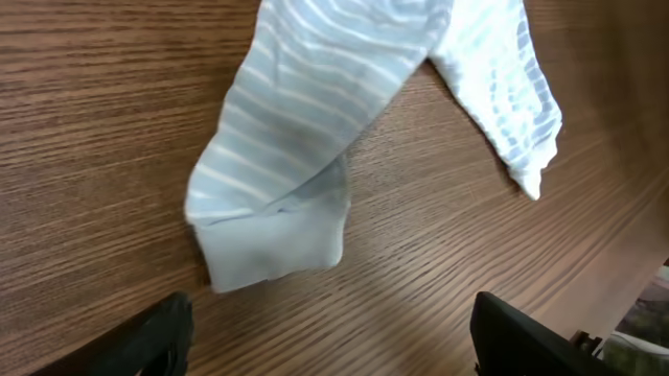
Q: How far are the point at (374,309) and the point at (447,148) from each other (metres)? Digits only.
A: 0.117
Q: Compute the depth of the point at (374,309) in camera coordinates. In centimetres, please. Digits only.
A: 20.8
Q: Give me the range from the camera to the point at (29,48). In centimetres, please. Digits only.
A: 11.0
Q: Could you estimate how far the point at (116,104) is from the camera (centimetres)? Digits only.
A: 12.4
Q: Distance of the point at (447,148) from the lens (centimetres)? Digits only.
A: 23.1
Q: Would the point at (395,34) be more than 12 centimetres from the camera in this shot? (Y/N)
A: Y
